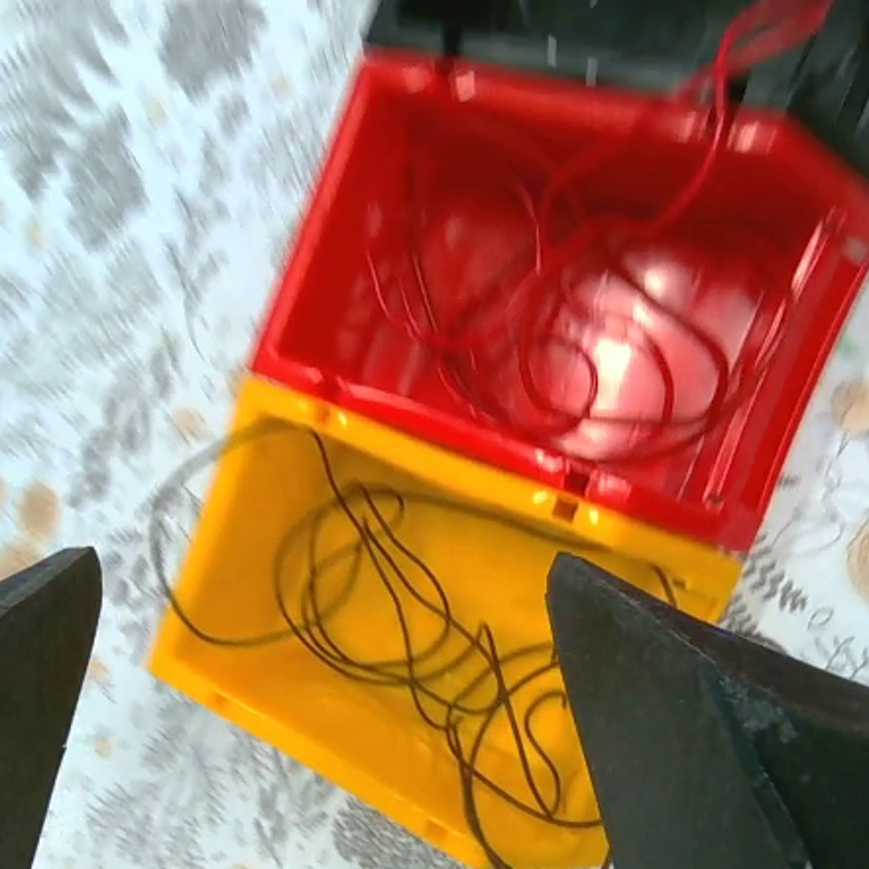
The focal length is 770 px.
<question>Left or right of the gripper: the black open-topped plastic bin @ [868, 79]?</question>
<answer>right</answer>
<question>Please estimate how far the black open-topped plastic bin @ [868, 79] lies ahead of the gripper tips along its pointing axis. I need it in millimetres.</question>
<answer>168 mm</answer>
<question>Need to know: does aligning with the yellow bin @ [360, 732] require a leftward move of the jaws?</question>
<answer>no</answer>
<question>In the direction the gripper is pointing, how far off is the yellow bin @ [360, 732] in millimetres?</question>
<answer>29 mm</answer>
